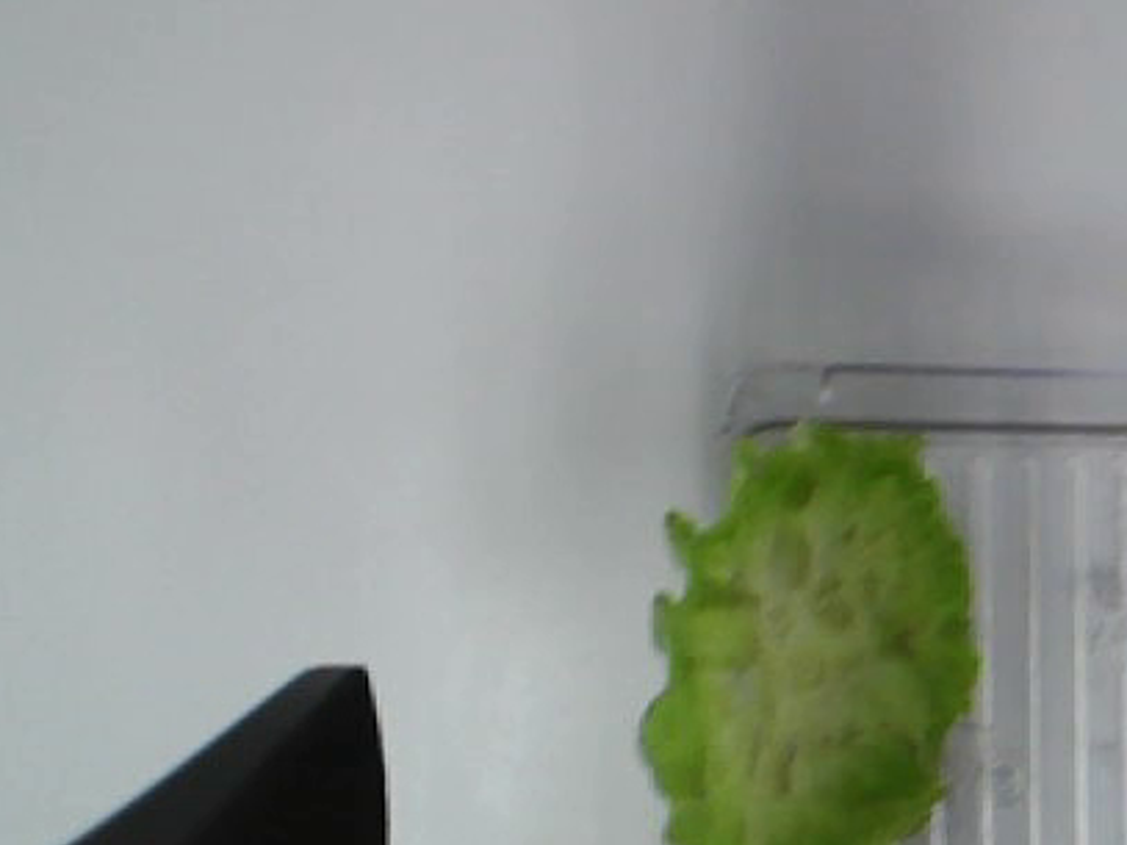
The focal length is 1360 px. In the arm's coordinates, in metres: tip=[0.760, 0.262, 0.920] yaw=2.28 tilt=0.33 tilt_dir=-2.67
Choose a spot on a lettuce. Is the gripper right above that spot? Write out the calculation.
Lettuce: pixel (815, 638)
Going straight down, the gripper lands at: (700, 550)
Offset right in the picture ~ 0.026 m
Offset up in the picture ~ -0.025 m
Picture right, in the arm's axes = (cos(yaw), sin(yaw)) = (cos(2.28), sin(2.28)) = (-0.651, 0.759)
Picture up, in the arm's axes = (-sin(yaw), cos(yaw)) = (-0.759, -0.651)
Move = offset right * picture right + offset up * picture up = 0.026 * (-0.651, 0.759) + (-0.025) * (-0.759, -0.651) = (0.002, 0.036) m
Target = tip + move = (0.760, 0.262) + (0.002, 0.036) = (0.762, 0.298) m
Distance to move = sqrt(0.002**2 + 0.036**2) = 0.036 m
Lined up (within 0.02 m)? 0.036 >= 0.02, so no
